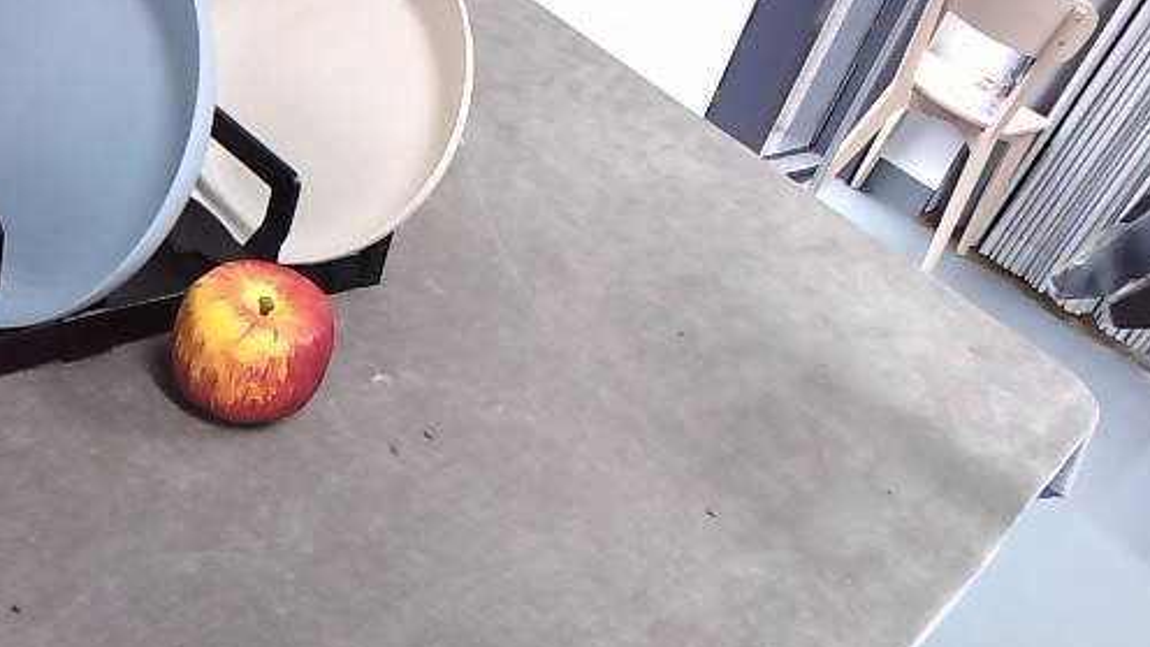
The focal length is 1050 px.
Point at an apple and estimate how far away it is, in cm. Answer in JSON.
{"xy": [256, 325], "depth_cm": 47.1}
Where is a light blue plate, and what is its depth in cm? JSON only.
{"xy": [79, 82], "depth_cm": 47.4}
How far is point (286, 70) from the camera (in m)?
0.61
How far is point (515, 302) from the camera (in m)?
0.69
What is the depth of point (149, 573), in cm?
42.5
